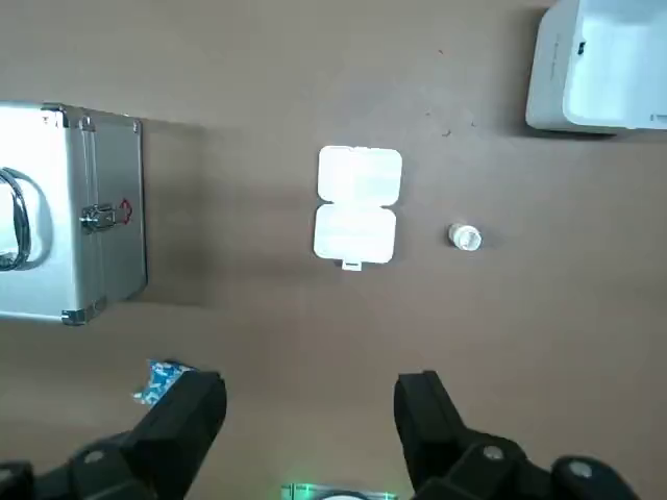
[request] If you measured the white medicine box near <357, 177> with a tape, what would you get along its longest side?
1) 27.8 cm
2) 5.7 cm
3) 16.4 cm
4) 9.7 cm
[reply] 3
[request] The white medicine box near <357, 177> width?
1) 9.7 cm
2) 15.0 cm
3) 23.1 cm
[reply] 1
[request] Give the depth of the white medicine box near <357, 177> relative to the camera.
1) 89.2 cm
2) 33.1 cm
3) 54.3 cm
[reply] 3
